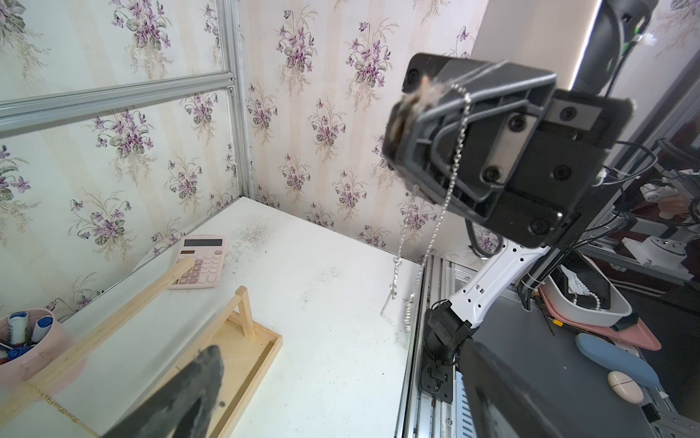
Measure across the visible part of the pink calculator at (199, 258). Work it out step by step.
Physical span ≈ 14.5 cm
Opposite edges: (193, 288), (204, 235)
Span in pixels = √((204 - 193)² + (288 - 235)²) = 54 px
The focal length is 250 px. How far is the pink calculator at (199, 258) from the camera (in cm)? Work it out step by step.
Depth = focal length · physical span / span in pixels = 250 · 14.5 / 54 = 67.1 cm
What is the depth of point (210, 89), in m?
0.721
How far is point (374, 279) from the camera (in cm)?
72.7
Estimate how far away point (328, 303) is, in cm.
64.1
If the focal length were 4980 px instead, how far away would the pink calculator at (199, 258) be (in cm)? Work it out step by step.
Depth = focal length · physical span / span in pixels = 4980 · 14.5 / 54 = 1337.2 cm
